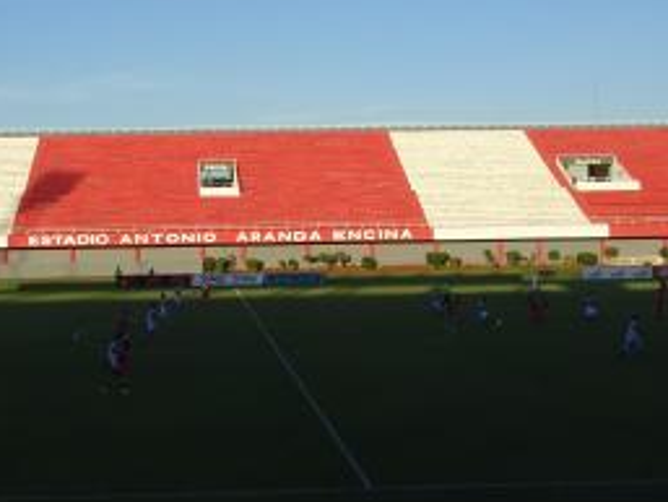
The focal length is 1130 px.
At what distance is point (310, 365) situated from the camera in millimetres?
36159

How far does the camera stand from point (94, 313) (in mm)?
51837

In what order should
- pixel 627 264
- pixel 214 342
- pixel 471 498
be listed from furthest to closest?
pixel 627 264 → pixel 214 342 → pixel 471 498

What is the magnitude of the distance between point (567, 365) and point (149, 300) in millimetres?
27868

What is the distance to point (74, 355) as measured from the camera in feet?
126

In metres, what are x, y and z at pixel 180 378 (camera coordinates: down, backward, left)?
(3.78, -34.05, 4.61)

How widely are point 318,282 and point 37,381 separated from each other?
36.9 metres

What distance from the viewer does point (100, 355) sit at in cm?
3850

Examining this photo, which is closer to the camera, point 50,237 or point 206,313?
point 206,313

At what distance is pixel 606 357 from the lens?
124 ft

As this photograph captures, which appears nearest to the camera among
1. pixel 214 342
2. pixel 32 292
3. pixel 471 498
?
pixel 471 498

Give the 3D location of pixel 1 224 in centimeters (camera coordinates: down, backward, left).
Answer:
(-170, -7668, 2298)

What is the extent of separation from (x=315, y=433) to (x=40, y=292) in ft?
136

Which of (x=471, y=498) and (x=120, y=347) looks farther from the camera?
(x=120, y=347)

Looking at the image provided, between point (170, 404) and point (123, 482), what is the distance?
26.1 feet

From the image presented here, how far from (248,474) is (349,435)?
397cm

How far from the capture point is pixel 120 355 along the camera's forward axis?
32.0 meters

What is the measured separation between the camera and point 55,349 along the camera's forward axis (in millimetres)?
39765

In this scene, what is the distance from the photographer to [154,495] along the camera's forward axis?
20964 mm

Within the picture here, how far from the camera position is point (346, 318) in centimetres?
4934

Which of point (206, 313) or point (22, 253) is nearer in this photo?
point (206, 313)

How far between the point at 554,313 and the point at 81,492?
32.9 metres

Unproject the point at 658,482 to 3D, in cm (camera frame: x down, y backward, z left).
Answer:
(422, -2221, -595)
